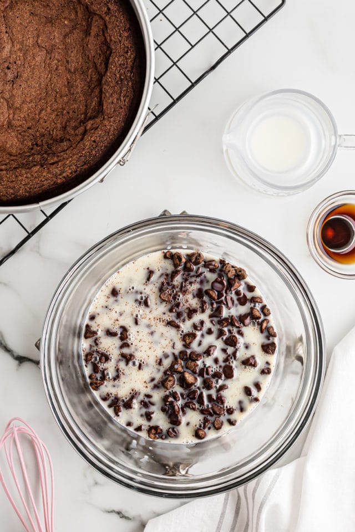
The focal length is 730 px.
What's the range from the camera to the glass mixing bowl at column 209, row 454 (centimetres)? roughly 65.3 centimeters
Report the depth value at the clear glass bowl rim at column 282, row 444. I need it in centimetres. roughly 63.3 centimeters
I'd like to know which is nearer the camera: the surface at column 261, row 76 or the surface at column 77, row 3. the surface at column 77, row 3
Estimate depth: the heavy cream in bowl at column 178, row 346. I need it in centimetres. roughly 63.9 centimeters
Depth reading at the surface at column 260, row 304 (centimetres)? roughly 64.9 centimeters
